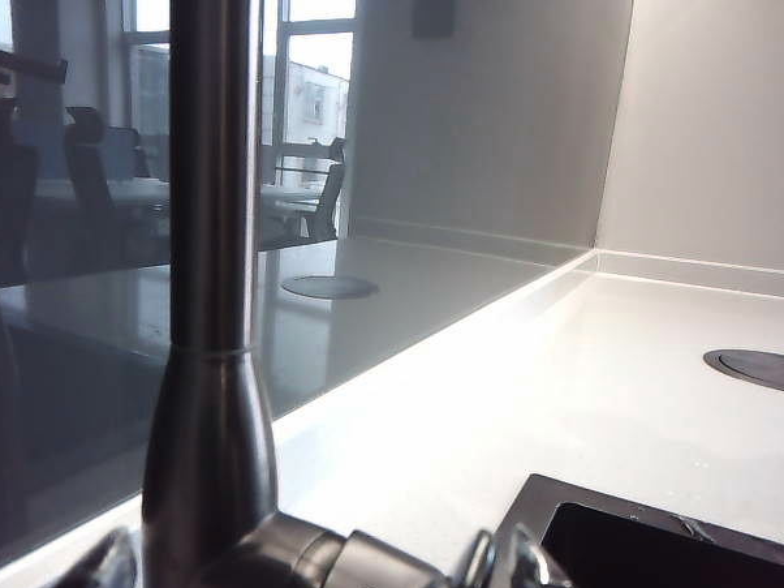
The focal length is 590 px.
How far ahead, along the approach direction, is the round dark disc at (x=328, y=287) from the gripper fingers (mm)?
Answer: 286 millimetres.
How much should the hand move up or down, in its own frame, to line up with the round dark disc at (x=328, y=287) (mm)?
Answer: 94 millimetres down.
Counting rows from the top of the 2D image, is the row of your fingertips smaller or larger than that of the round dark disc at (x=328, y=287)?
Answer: Larger.
